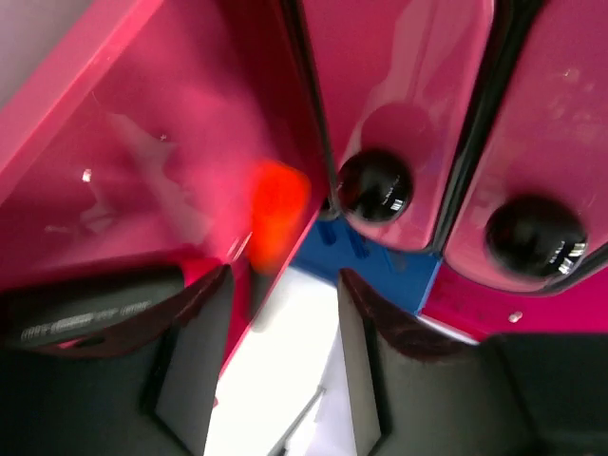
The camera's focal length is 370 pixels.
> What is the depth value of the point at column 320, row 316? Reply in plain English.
Relative to the camera, the point at column 320, row 316 sits at a depth of 56.2 cm.
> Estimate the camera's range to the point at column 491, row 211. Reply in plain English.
In camera coordinates, the point at column 491, row 211 has a depth of 13.7 cm.
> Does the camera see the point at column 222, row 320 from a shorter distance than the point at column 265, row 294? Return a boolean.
True
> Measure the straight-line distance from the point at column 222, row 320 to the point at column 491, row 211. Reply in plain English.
In the real scene, the point at column 222, row 320 and the point at column 491, row 211 are separated by 10.6 cm, point to point.
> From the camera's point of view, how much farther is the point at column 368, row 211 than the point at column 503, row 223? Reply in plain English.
The depth gap between the point at column 503, row 223 and the farther point at column 368, row 211 is 2.0 cm.
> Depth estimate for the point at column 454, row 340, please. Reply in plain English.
The camera's distance to the point at column 454, row 340 comes out to 7.4 cm.
